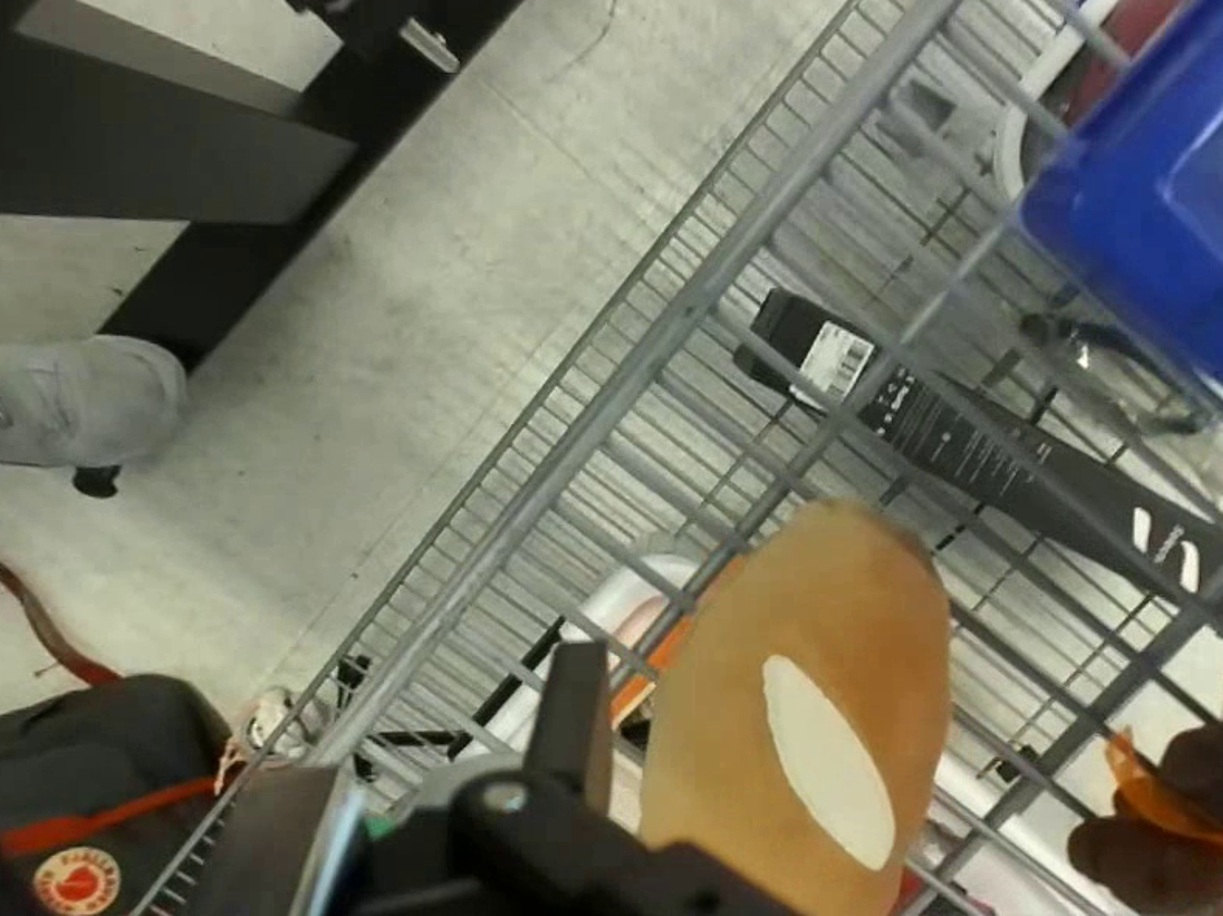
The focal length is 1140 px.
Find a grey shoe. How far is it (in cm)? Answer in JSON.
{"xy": [45, 407], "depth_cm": 78.3}
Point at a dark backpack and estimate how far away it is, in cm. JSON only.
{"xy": [75, 884], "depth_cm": 91.3}
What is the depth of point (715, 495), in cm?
93.1
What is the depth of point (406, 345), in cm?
89.7
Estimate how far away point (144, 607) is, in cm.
94.4
